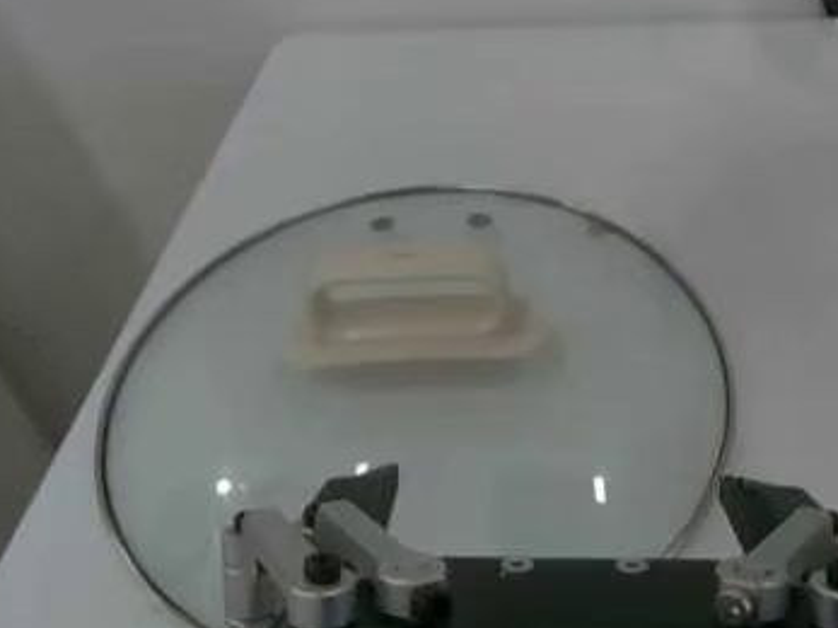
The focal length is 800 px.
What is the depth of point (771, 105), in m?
0.534
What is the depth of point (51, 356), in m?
0.867
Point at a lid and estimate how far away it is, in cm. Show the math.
Pixel: (452, 334)
Edge pixels: (99, 449), (717, 338)
Apparent size = √((717 - 99)² + (449 - 338)²) = 628 px
Real size ≈ 27.9 cm
Distance = focal length × real size / apparent size = 800 × 27.9 / 628 = 35.5 cm
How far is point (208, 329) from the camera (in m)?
0.384
